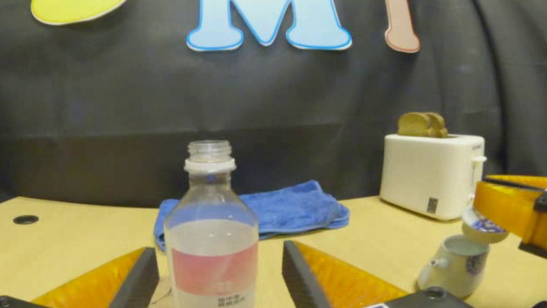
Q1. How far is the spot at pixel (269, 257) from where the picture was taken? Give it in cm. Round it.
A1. about 37cm

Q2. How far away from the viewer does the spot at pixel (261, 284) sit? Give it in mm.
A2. about 303mm

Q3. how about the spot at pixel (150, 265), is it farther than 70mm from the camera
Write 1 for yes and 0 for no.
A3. 1

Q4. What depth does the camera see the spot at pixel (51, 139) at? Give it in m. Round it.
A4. about 0.47m

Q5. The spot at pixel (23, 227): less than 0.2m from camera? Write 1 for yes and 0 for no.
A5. 0

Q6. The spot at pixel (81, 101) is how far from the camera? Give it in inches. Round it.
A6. about 19in

